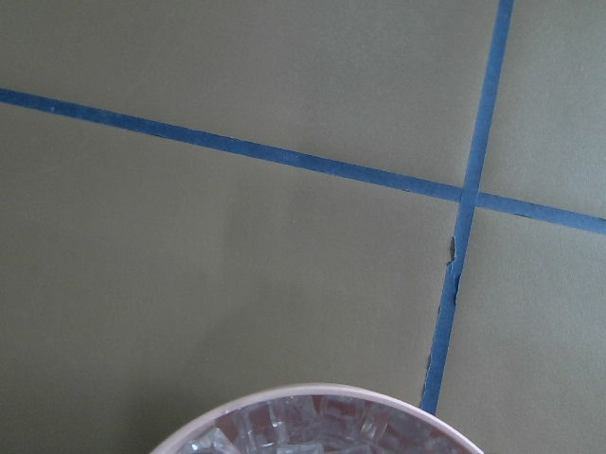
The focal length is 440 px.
**Question:** Estimate, in the real 3D scene, the distance from the surface at (124, 219) to the surface at (312, 35). [centimetres] Leave out the unit.
**Answer:** 18.1

**Question:** How far do you reckon the surface at (242, 100) is from the surface at (481, 192)? [centimetres] Leave out the unit.
**Answer:** 17.3

**Question:** What distance separates the surface at (498, 178) from the surface at (294, 44)? [centimetres] Leave out the unit.
**Answer:** 16.7

**Question:** i need the depth for the surface at (312, 35)
[centimetres] Leave out the unit.
**Answer:** 30.6

**Question:** What's the distance from my viewpoint to the surface at (481, 192)? [centimetres] Leave out the unit.
**Answer:** 29.2

**Question:** Find the depth of the surface at (294, 44). [centimetres] Leave out the unit.
**Answer:** 30.6

**Question:** camera to the surface at (124, 219) distance pls
[centimetres] Leave out the unit.
**Answer:** 29.4

